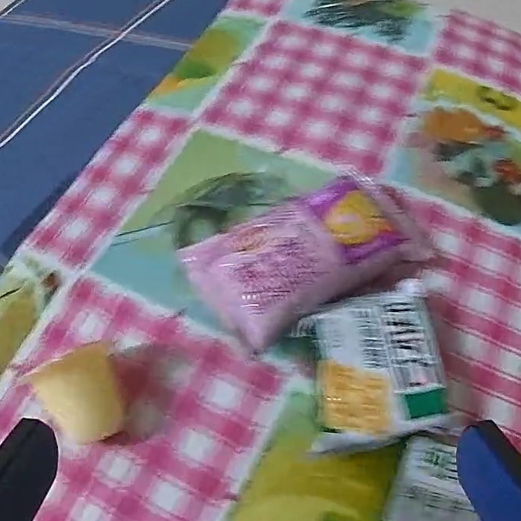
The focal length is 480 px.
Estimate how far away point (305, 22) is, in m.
0.325
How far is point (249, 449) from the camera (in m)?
0.197
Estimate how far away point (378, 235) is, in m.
0.209
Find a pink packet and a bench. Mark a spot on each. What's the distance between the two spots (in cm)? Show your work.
Pink packet: at (299, 251), depth ≈ 20.5 cm
Bench: at (319, 90), depth ≈ 29.6 cm
Offset across the image ≈ 11.8 cm
Depth offset = 29.6 − 20.5 = 9.1 cm
Total distance = √(offset across the image² + depth offset²) = √(11.8² + 9.1²) = 14.9 cm
